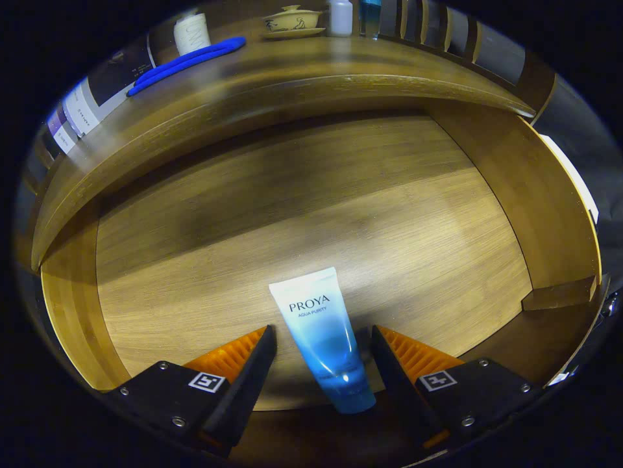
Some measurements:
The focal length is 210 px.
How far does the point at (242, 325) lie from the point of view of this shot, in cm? Somewhere near 14.4 cm.
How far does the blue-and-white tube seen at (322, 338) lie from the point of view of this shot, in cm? Somewhere near 11.8 cm.
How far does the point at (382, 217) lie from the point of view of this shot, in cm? Somewhere near 16.5 cm.
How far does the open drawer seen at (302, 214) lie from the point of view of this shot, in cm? Somewhere near 17.0 cm.
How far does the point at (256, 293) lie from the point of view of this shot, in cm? Somewhere near 15.2 cm.
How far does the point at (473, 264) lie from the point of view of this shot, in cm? Somewhere near 14.6 cm.
